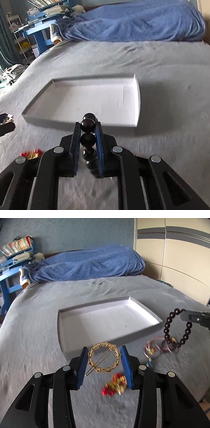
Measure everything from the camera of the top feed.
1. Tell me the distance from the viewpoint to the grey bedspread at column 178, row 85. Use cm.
Approx. 34.5 centimeters.
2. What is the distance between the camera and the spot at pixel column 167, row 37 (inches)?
Approx. 29.1 inches.
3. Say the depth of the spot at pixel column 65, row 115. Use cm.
Approx. 31.3 centimeters.
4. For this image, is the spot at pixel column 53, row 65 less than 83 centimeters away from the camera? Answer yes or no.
Yes.
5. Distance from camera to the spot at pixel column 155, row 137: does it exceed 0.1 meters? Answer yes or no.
Yes.
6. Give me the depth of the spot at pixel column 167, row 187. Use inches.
Approx. 2.0 inches.
